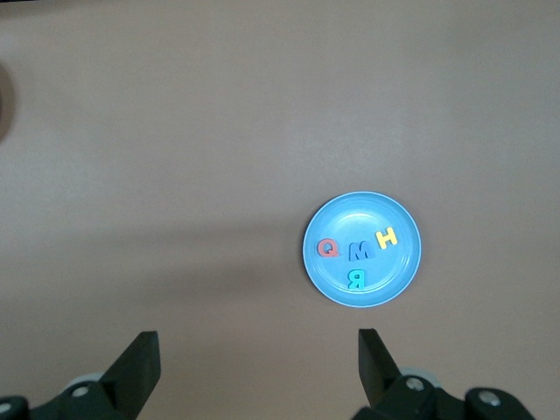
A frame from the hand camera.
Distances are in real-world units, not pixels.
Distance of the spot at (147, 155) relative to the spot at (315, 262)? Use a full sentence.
The direct distance between the spot at (315, 262) and the spot at (147, 155) works out to 345 millimetres.
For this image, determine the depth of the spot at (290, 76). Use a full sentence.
From where the picture was taken, the spot at (290, 76) is about 569 millimetres away.
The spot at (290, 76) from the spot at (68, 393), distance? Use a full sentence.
The actual distance between the spot at (290, 76) and the spot at (68, 393) is close to 552 millimetres.
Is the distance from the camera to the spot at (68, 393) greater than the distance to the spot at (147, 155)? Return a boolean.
false
